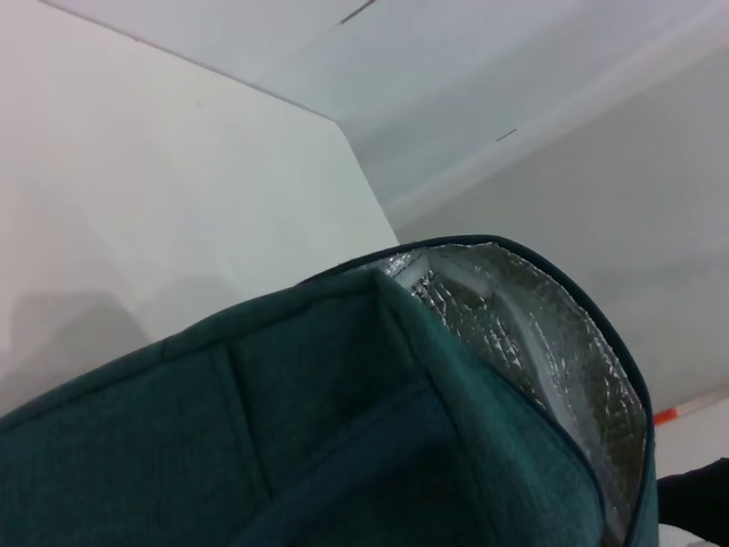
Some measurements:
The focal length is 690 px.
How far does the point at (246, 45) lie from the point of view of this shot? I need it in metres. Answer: 0.57 metres
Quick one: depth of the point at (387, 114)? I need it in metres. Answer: 0.88 metres
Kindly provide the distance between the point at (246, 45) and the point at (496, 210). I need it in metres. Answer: 0.96 metres
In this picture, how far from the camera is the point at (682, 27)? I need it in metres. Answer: 1.05 metres
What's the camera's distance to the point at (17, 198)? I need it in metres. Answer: 0.33 metres
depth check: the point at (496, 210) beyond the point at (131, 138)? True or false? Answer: true
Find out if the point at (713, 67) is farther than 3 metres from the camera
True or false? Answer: false
